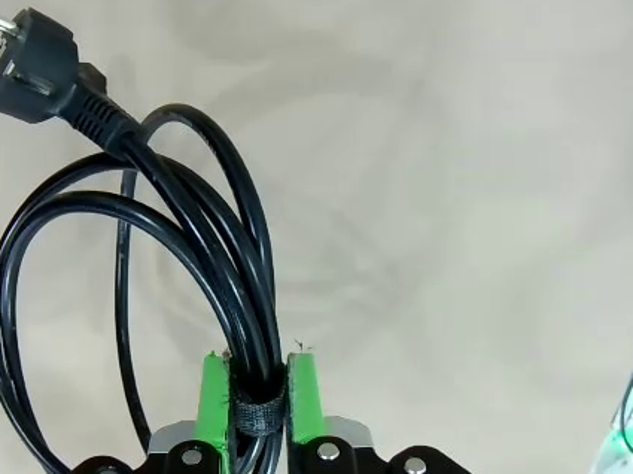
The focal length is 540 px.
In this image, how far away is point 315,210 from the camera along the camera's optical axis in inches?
11.06

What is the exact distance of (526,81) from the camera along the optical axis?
0.27 metres

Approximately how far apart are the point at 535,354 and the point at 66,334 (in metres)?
0.30

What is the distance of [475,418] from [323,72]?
250mm

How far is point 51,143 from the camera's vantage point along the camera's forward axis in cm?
24.7

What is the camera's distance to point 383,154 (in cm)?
27.5

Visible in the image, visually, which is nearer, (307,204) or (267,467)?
(267,467)

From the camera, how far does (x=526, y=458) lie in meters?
0.38

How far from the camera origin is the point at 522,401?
353 mm

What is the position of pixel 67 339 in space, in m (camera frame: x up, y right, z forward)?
(-0.060, -0.144, 0.288)

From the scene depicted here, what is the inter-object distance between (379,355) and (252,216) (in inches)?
7.50

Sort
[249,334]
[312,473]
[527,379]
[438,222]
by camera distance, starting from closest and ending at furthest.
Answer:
[312,473] → [249,334] → [438,222] → [527,379]

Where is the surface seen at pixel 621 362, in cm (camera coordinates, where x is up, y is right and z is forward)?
(-9.2, 23.3, 35.7)

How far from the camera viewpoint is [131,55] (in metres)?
0.24

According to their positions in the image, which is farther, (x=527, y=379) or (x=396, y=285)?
(x=527, y=379)

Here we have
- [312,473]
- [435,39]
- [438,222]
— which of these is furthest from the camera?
[438,222]

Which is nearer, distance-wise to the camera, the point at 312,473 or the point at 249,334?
the point at 312,473

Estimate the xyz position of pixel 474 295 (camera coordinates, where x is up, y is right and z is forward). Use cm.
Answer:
(-3.5, 9.5, 31.4)

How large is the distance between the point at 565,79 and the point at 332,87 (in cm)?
13.3

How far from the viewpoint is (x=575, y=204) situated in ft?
0.99

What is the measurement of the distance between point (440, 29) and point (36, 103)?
19.5cm

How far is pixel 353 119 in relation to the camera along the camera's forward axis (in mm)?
266

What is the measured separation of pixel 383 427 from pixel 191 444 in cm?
26.2
